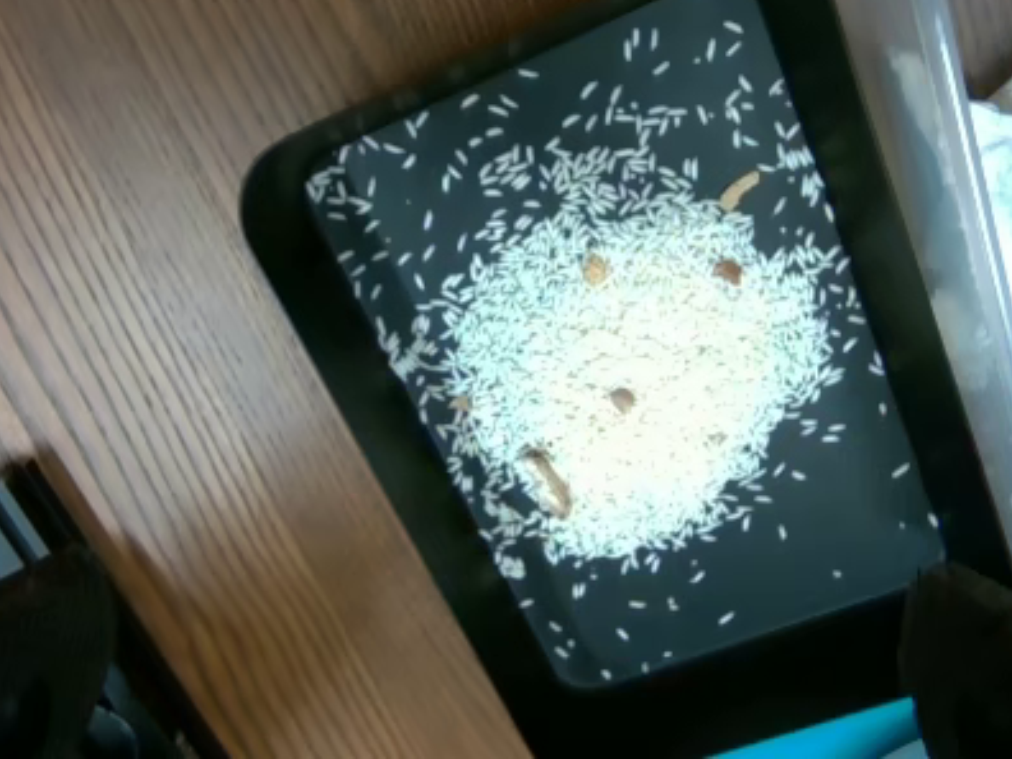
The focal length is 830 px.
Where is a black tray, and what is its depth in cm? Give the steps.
Location: (773, 681)
Endpoints: (396, 505), (915, 268)
Apparent span = sqrt((915 - 396)^2 + (505 - 268)^2) = 571 px
True span: about 20.9 cm
Distance from the camera = focal length * true span / apparent span = 830 * 20.9 / 571 = 30.4 cm
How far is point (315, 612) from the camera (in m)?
0.355
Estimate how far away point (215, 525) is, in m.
0.344
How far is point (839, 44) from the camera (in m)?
0.259
